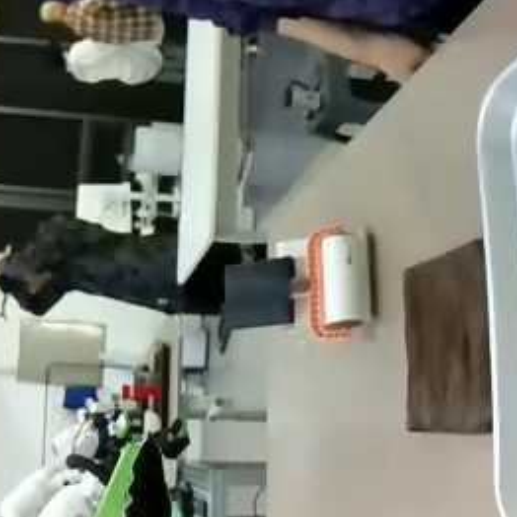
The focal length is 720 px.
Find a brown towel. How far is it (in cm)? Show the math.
Pixel: (446, 291)
Edge pixels: (444, 256), (449, 432)
Span in pixels = sqrt((449 - 444)^2 + (432 - 256)^2) = 176 px
Real span ≈ 15.9 cm
Distance = focal length * real span / span in pixels = 720 * 15.9 / 176 = 65.0 cm
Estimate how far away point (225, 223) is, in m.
2.059
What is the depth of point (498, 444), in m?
0.486
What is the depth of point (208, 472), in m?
2.551
